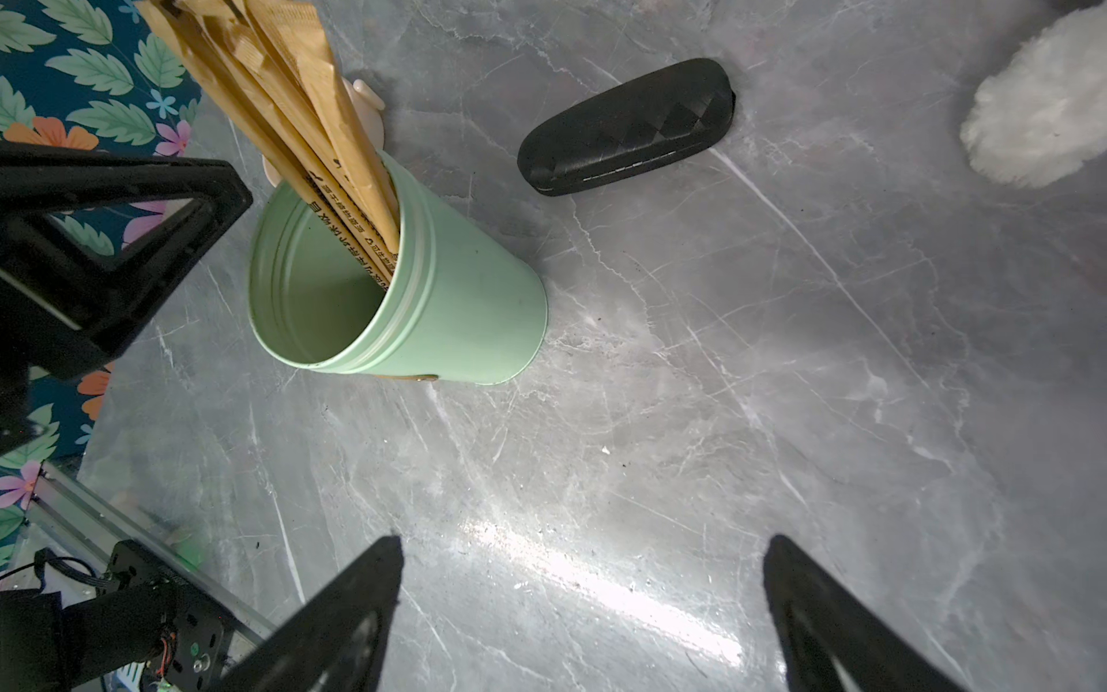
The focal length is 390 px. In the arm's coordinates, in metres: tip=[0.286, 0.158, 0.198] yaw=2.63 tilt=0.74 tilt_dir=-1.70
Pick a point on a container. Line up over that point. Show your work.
Container: at (455, 323)
Spot straight below the gripper: (661, 475)
Gap right in the image ≈ -0.095 m
Gap up in the image ≈ 0.082 m
Image right, in the arm's axes = (cos(yaw), sin(yaw)) = (cos(2.63), sin(2.63)) = (-0.872, 0.490)
Image up, in the arm's axes = (-sin(yaw), cos(yaw)) = (-0.490, -0.872)
Move = gap right * image right + gap up * image up = -0.095 * (-0.872, 0.490) + 0.082 * (-0.490, -0.872) = (0.043, -0.118) m
Goal = tip + move = (0.286, 0.158) + (0.043, -0.118) = (0.329, 0.040) m
Length of the move = sqrt(0.043^2 + (-0.118)^2) = 0.126 m
Already lined up (within 0.02 m)? 0.126 >= 0.02, so no
